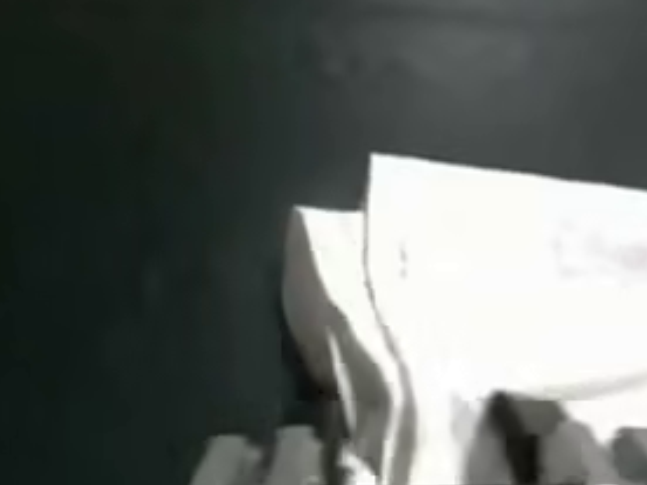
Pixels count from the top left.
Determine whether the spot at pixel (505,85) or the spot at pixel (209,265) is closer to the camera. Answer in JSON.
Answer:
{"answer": "spot at pixel (209,265)"}
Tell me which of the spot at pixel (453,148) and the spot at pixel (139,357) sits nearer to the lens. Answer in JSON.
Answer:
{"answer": "spot at pixel (139,357)"}
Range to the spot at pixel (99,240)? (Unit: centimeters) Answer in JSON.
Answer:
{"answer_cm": 32.4}
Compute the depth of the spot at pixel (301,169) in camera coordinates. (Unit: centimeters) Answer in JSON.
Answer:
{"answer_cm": 34.0}
